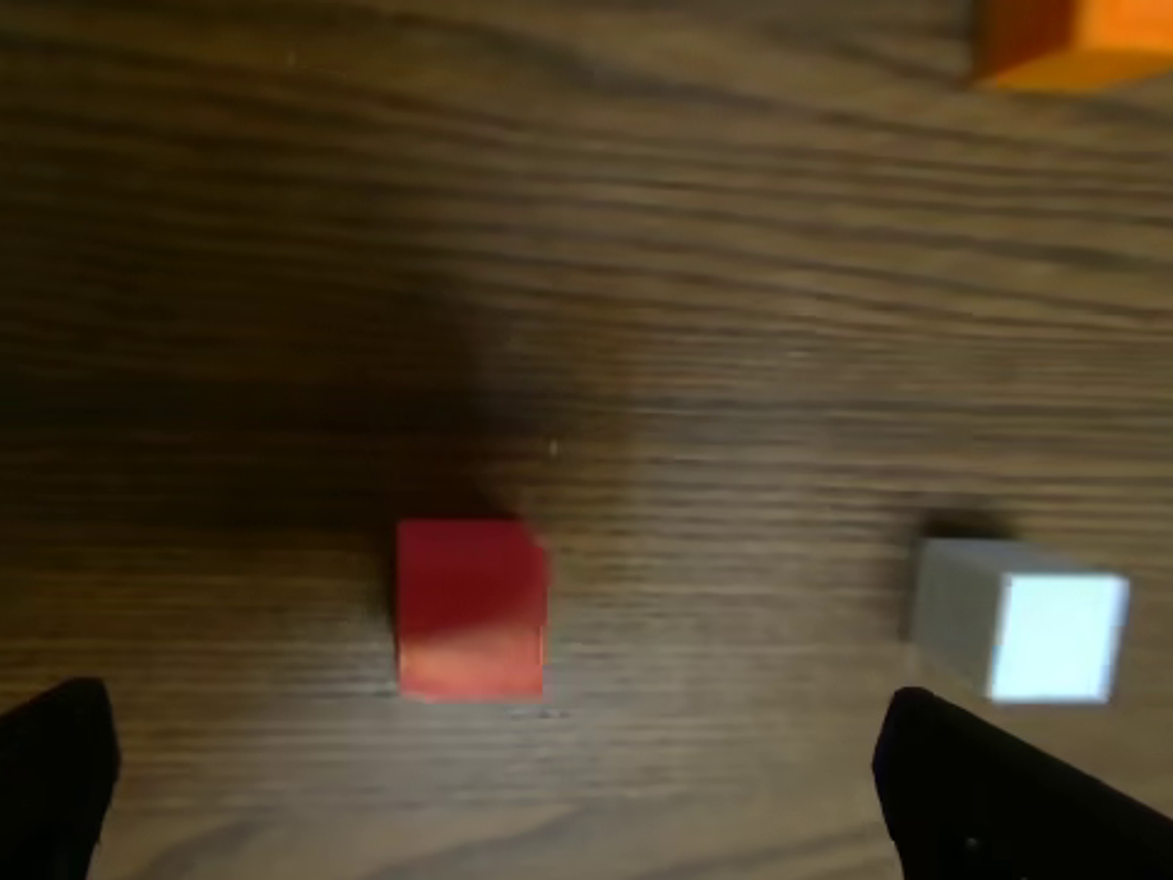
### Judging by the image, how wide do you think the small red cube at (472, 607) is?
2.6 centimeters

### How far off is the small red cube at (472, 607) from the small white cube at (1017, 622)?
10.9 centimeters

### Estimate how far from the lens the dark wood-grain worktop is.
14.9 centimeters

